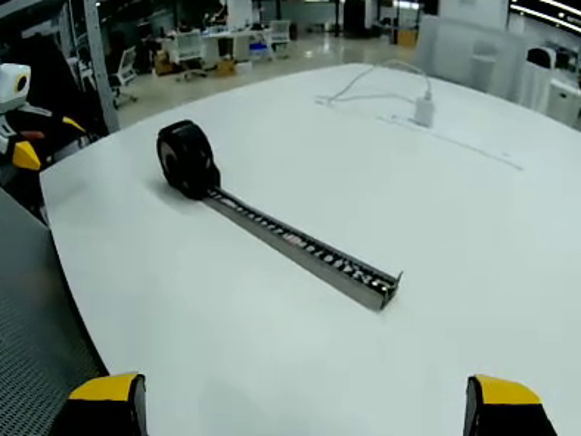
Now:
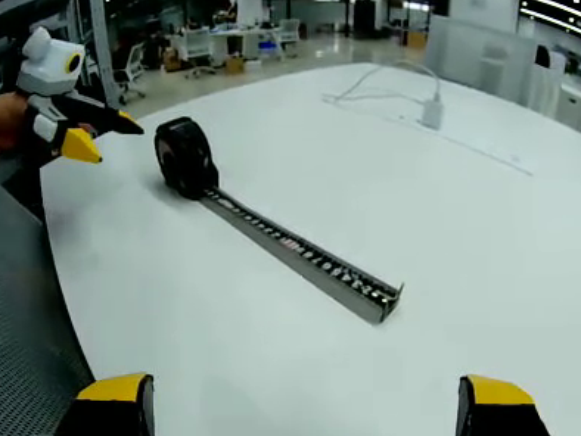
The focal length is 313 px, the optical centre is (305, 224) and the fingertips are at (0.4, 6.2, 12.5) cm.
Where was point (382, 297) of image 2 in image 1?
[382, 286]
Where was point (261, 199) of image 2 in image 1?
[263, 198]
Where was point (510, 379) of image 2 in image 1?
[517, 379]
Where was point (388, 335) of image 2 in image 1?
[389, 325]
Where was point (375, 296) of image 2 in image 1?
[375, 285]
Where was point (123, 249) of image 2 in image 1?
[126, 249]
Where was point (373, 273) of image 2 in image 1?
[372, 264]
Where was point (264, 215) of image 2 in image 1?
[266, 213]
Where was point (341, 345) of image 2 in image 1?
[341, 339]
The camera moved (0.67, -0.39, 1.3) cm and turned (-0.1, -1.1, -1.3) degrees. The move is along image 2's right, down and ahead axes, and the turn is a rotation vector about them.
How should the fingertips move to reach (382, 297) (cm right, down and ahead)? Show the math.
Match in image 1: (382, 286)
Lens distortion: small
Corrected for the turn = (382, 286) rotated by (0.1, 1.1, 1.3) degrees = (387, 288)
Shift in y = 288 − 297 = -9 px, too small to triangulate
Depth by eye ≈ 21.5 cm
Right of the camera ≈ 5.5 cm
Down from the camera ≈ 5.2 cm
From the fingertips = (right, down, depth) − fingertips = (5.5, 5.2, 21.5) − (0.4, 6.2, 12.5) = (5.1, -1.0, 9.0) cm
Between the fingers? no
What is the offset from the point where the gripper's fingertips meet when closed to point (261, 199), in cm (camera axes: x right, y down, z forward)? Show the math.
Match in image 1: (263, 198)
Lens distortion: small
Corrected for the turn = (263, 198) rotated by (0.1, 1.1, 1.3) degrees = (270, 197)
Shift in x = 270 − 261 = 9 px, too small to triangulate
Depth by eye ≈ 32.1 cm
Right of the camera = (x − centre x) × depth / focal length = (261 − 305) × 32.1 / 313 = -4.5 cm
Down from the camera = (y − centre y) × depth / focal length = (199 − 224) × 32.1 / 313 = -2.6 cm
From the fingertips = (right, down, depth) − fingertips = (-4.5, -2.6, 32.1) − (0.4, 6.2, 12.5) = (-4.9, -8.8, 19.6) cm
Between the fingers? no
